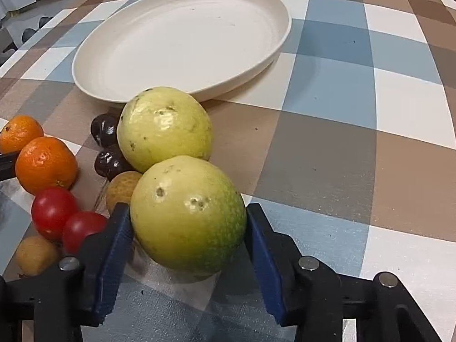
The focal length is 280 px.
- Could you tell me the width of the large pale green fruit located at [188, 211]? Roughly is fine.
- 46 mm or so.
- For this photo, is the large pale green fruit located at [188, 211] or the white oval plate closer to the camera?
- the large pale green fruit
